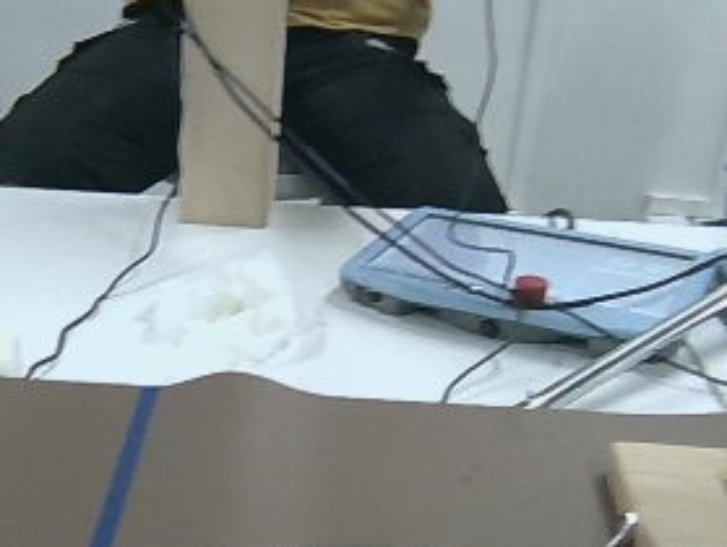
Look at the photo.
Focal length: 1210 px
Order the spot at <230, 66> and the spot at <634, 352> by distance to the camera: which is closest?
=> the spot at <634, 352>
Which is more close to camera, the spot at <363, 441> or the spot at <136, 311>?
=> the spot at <363, 441>
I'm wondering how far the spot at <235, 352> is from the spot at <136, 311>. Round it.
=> 13 cm
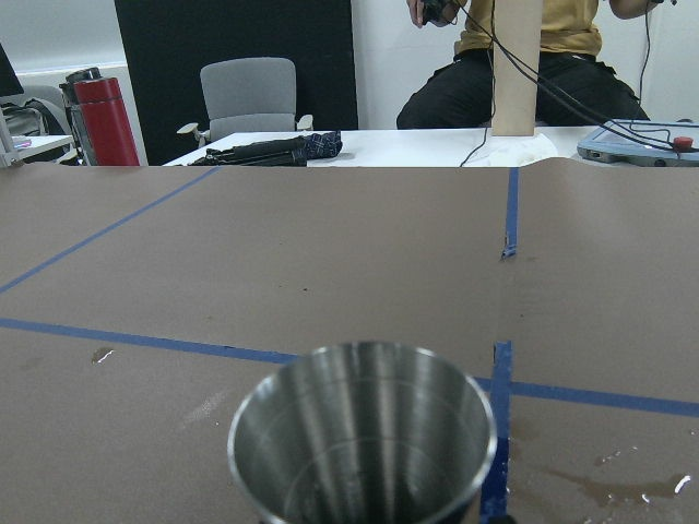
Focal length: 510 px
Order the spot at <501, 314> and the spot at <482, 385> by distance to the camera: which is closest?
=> the spot at <482, 385>
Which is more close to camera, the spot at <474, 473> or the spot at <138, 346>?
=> the spot at <474, 473>
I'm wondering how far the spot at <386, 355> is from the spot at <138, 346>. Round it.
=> 27 cm
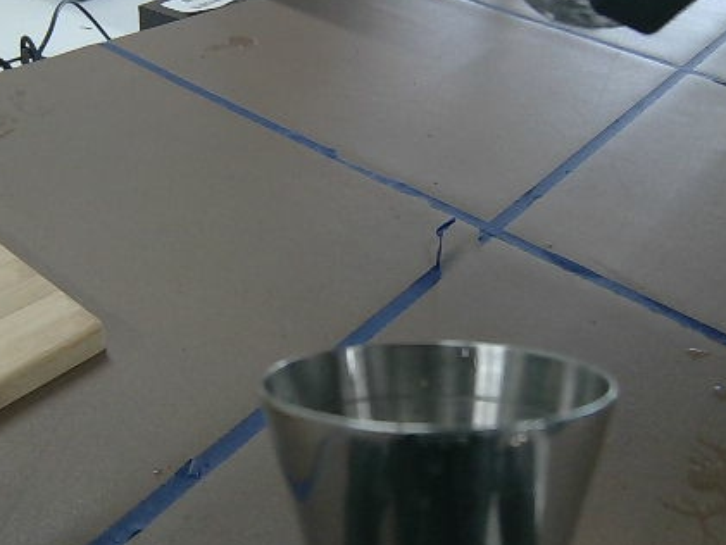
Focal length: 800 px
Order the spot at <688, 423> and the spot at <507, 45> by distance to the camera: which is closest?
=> the spot at <688, 423>
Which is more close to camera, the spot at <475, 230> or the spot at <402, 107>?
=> the spot at <475, 230>
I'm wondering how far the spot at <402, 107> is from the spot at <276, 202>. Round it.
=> 19 cm
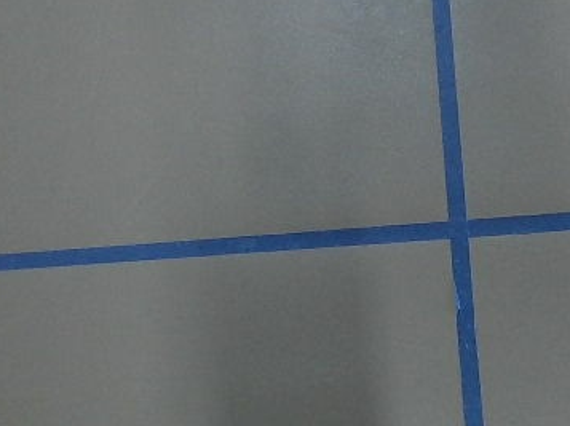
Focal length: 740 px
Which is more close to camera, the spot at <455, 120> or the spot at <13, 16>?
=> the spot at <455, 120>
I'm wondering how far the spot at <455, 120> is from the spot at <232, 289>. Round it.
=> 16 cm
